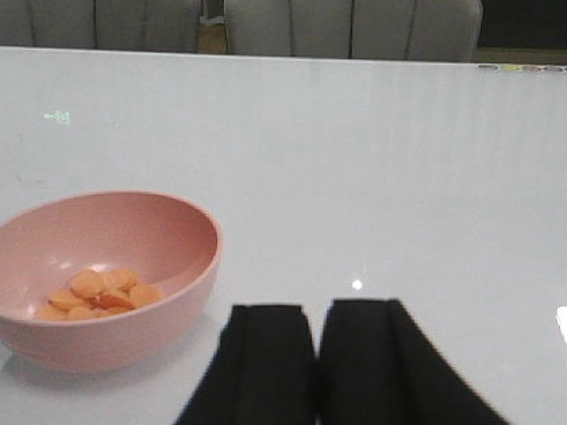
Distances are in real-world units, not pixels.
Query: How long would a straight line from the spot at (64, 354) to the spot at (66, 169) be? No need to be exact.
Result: 291 mm
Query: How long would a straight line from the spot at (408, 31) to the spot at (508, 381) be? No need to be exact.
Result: 997 mm
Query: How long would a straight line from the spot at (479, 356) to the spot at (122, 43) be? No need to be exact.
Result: 1168 mm
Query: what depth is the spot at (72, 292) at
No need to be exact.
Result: 408 mm
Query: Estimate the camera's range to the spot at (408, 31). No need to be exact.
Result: 1253 mm
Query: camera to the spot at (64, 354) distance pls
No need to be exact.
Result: 329 mm
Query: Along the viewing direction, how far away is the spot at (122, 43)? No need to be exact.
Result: 1371 mm
